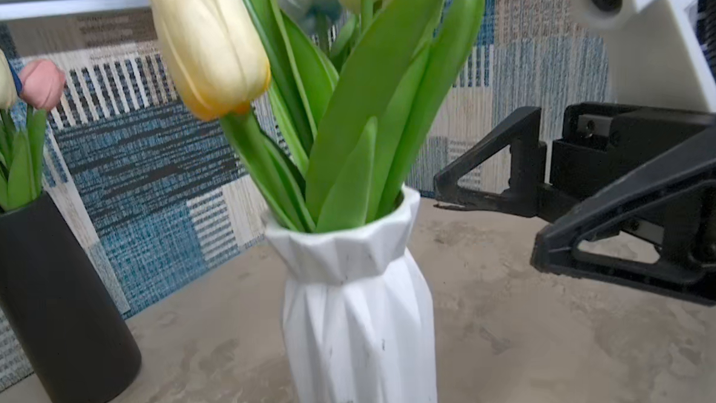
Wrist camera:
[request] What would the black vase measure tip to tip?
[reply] 8.2 inches.
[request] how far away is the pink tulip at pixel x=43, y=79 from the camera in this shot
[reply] 14.7 inches.
